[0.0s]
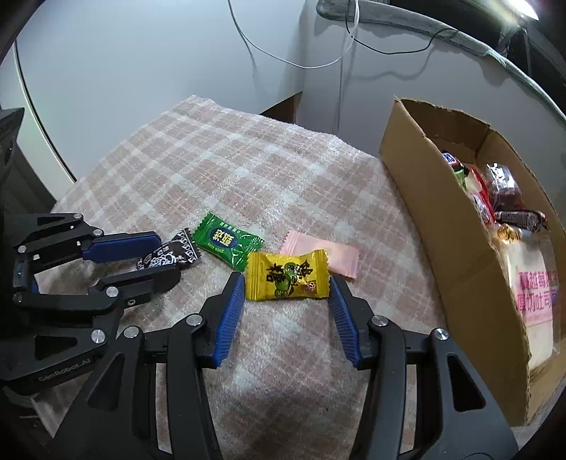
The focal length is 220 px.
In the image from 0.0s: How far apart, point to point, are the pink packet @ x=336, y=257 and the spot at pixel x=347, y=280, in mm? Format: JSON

{"estimate_mm": 16}

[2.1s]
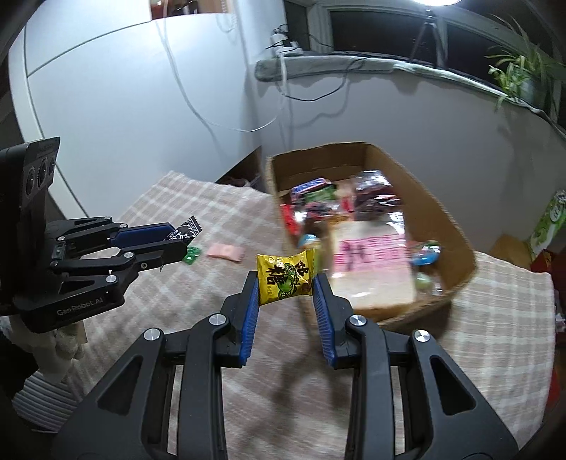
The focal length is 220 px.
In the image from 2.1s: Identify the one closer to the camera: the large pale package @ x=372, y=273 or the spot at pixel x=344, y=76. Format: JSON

{"estimate": "large pale package @ x=372, y=273"}

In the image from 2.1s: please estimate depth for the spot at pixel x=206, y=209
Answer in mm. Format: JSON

{"estimate_mm": 338}

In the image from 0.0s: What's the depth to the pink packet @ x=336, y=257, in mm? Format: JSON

{"estimate_mm": 130}

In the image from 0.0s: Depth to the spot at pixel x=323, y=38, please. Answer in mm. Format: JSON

{"estimate_mm": 419}

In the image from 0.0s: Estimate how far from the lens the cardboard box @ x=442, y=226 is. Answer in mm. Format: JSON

{"estimate_mm": 109}

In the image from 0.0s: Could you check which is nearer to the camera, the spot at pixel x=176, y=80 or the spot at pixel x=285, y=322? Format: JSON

{"estimate": "spot at pixel x=285, y=322"}

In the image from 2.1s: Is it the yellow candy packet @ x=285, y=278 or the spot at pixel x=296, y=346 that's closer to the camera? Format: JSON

{"estimate": "yellow candy packet @ x=285, y=278"}

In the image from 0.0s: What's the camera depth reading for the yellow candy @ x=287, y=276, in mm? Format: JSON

{"estimate_mm": 119}

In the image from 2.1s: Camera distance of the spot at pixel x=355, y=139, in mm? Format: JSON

{"estimate_mm": 600}

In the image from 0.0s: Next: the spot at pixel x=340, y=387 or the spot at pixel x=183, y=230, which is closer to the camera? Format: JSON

{"estimate": "spot at pixel x=340, y=387"}

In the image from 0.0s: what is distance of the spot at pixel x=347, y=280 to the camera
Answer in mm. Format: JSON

{"estimate_mm": 125}

